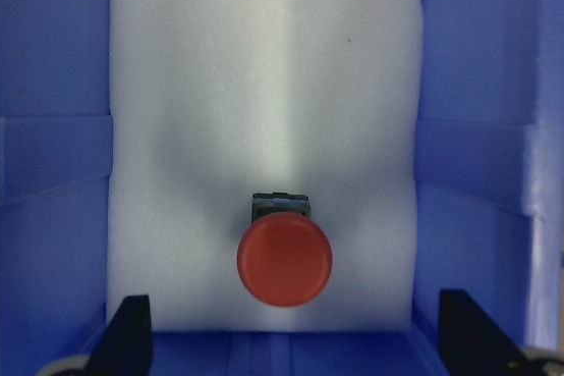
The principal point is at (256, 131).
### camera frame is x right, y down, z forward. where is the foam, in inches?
(0.2, -2.0, 10.3)

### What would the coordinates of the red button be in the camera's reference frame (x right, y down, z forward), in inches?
(0.4, 2.0, 7.3)

